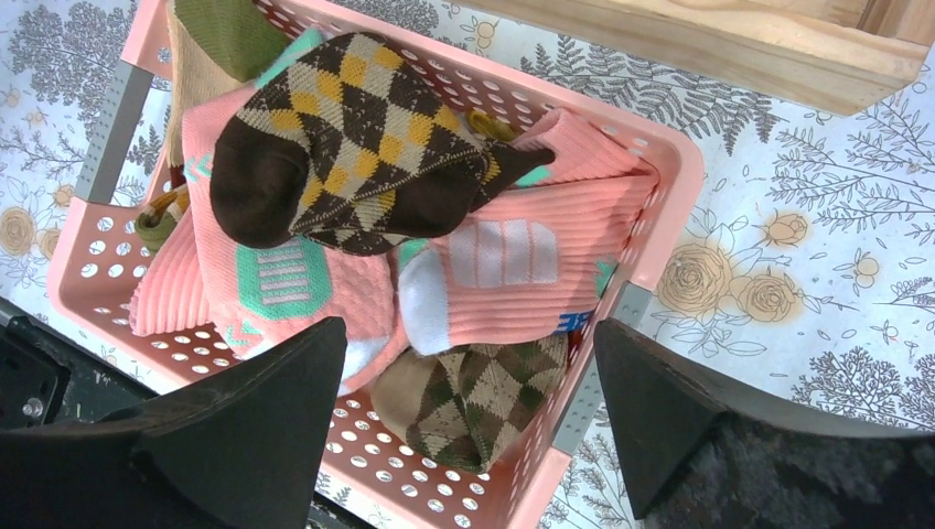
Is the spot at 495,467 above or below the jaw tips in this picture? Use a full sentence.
In the picture, the spot at 495,467 is below the jaw tips.
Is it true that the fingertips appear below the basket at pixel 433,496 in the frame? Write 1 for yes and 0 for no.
0.
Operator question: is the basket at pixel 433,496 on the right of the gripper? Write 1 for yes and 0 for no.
0
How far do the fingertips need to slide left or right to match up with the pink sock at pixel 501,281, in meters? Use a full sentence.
To be in line with the pink sock at pixel 501,281, the fingertips should slide 0.015 m right.
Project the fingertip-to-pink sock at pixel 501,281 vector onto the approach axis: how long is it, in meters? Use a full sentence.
The remaining forward travel before the fingers are even with the pink sock at pixel 501,281 is 0.067 m.
